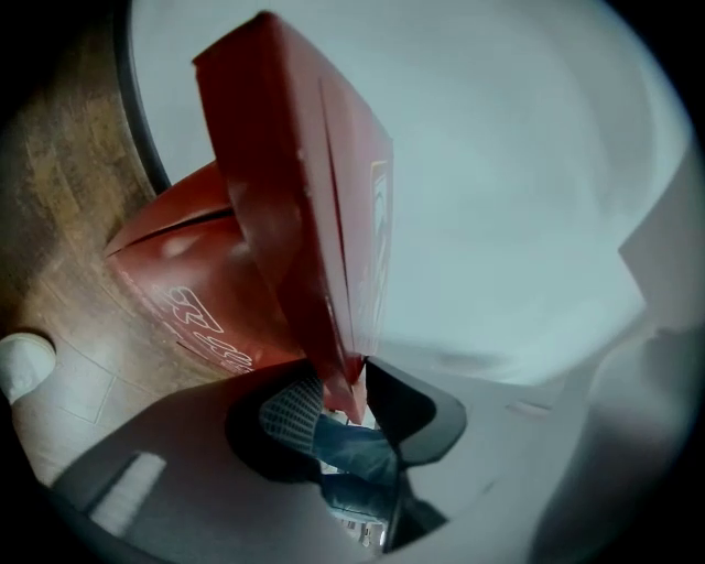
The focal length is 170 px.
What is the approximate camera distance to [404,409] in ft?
0.220

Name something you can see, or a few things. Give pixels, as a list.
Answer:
- lid (296, 186)
